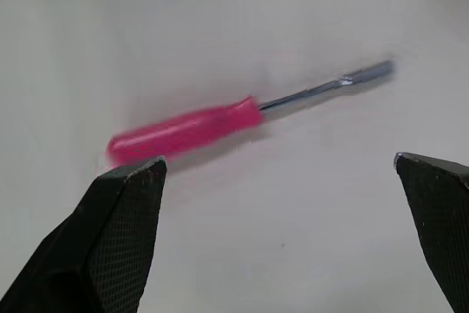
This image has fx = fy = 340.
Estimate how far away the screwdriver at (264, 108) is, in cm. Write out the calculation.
Real span ≈ 16.6 cm
Opposite edges: (109, 155), (394, 70)
Span in the image = √((394 - 109)² + (155 - 70)²) = 297 px
Distance from the camera = focal length · real span / span in the image = 340 · 16.6 / 297 = 19.0 cm
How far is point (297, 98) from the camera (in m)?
0.192
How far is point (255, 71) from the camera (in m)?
0.189
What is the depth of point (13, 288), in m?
0.055
